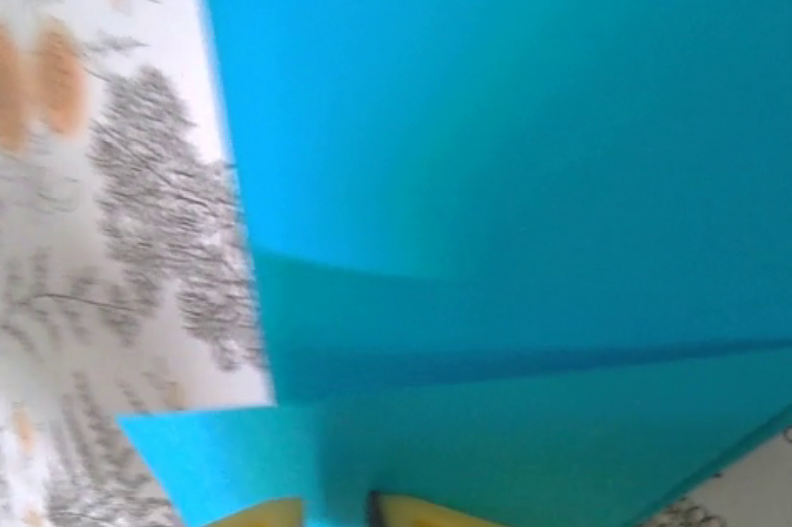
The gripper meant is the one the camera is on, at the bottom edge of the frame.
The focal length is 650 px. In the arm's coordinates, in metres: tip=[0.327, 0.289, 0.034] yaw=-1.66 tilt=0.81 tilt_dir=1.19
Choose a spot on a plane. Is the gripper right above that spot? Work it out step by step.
Plane: pixel (544, 127)
Spot straight below the gripper: (342, 523)
Gap right in the image ≈ 0.018 m
Gap up in the image ≈ 0.056 m
Image right, in the arm's axes = (cos(yaw), sin(yaw)) = (cos(-1.66), sin(-1.66)) = (-0.089, -0.996)
Image up, in the arm's axes = (-sin(yaw), cos(yaw)) = (0.996, -0.089)
Move = gap right × image right + gap up × image up = 0.018 × (-0.089, -0.996) + 0.056 × (0.996, -0.089) = (0.054, -0.023) m
Goal = tip + move = (0.327, 0.289) + (0.054, -0.023) = (0.381, 0.266) m
Distance to move = √(0.054² + (-0.023)²) = 0.059 m
Lined up (within 0.02 m)? 0.059 ≥ 0.02, so no
